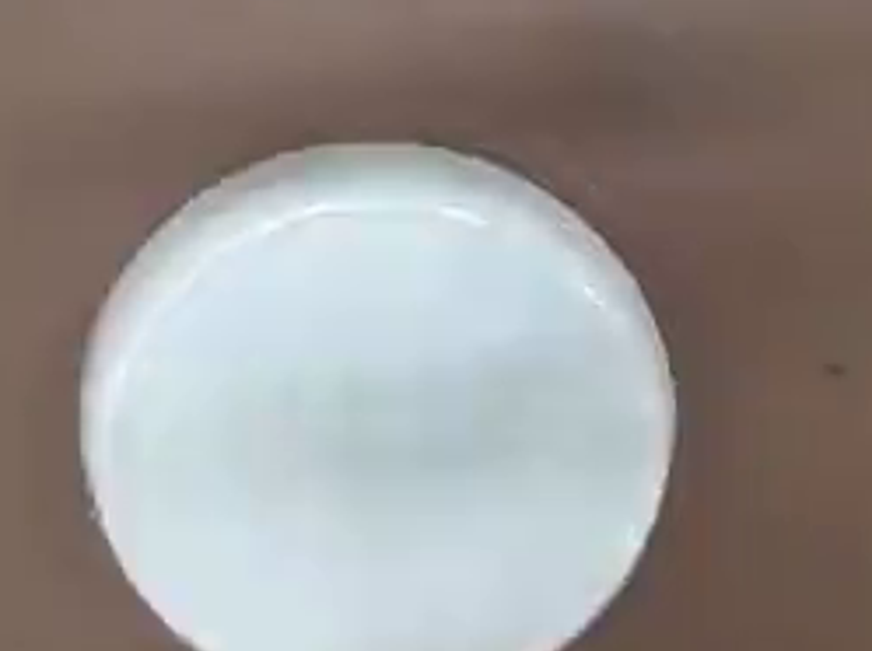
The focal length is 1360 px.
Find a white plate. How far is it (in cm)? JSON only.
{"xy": [383, 393], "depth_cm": 37.7}
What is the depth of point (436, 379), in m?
0.376
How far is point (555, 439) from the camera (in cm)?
38.5
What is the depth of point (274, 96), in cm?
39.6
